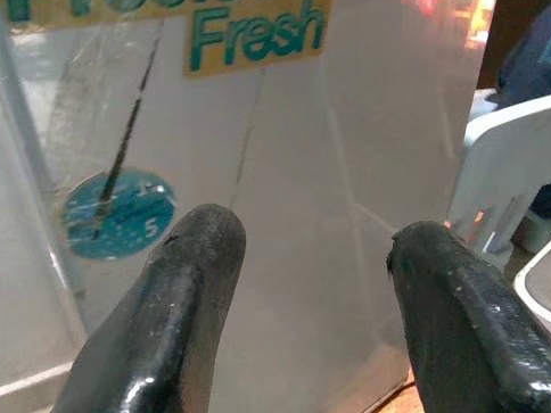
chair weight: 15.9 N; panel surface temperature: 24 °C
How much more remote from the camera is point [470, 63] than point [174, 263], in centimeters? 36.8 centimeters.
Depth-wise, which is further back, the round blue sticker at pixel [115, 212] or point [83, 57]? The round blue sticker at pixel [115, 212].
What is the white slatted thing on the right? It looks like a white plastic chair.
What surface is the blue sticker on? A smooth, pale grey panel
Range to point [432, 131], in centimeters? 45.4 centimeters.
How much distance separates the camera from point [408, 199], in centimeters? 48.3 centimeters.
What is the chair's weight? The chair's weight is 15.9 N.
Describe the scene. Two dark gripper fingers reach toward a smooth, pale grey panel. The panel carries a round blue sticker and a yellowish label with green lettering. Part of a white chair is visible on the right.
